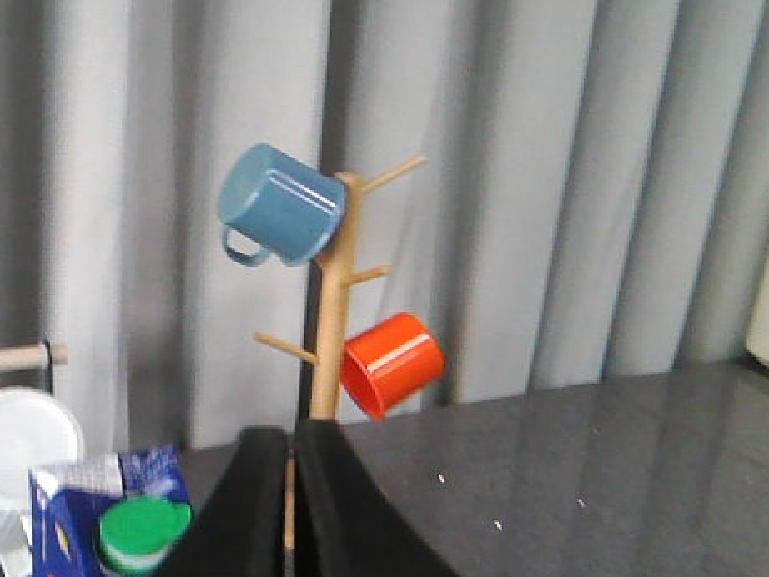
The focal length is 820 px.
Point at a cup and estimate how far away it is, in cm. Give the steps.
Location: (277, 200)
Opposite edges: (223, 189), (329, 240)
Size in the image = √((329 - 223)² + (240 - 189)²) = 118 px
Actual size ≈ 8.8 cm
Distance = focal length · actual size / size in the image = 820 · 8.8 / 118 = 61.2 cm
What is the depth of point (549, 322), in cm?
95.0
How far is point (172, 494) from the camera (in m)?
0.34
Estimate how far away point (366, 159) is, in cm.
76.5
